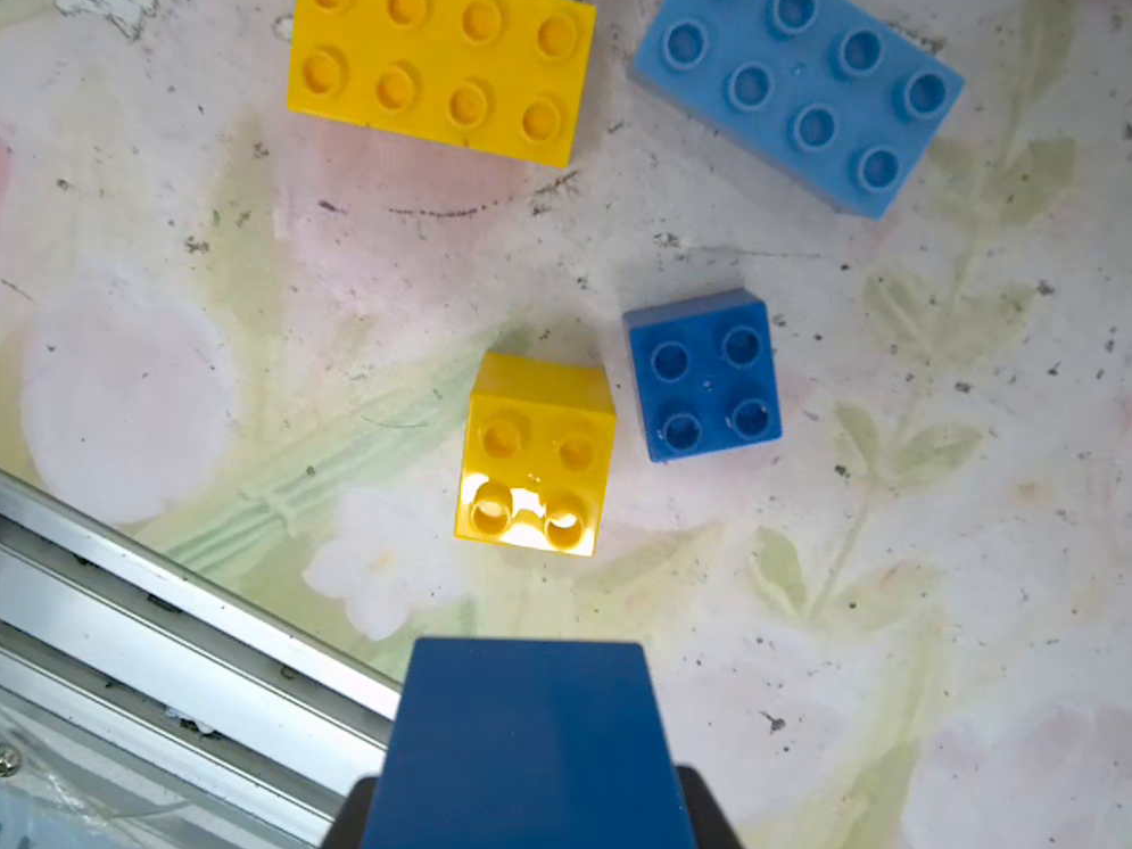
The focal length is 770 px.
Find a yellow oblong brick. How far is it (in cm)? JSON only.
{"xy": [441, 56], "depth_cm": 16.4}
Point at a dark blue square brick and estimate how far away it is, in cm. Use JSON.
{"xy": [703, 374], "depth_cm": 17.8}
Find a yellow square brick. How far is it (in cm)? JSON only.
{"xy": [538, 448], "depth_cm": 16.4}
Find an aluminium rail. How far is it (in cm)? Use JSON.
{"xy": [140, 562], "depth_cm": 21.7}
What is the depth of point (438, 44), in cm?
16.3
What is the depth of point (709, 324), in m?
0.17
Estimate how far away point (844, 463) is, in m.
0.20
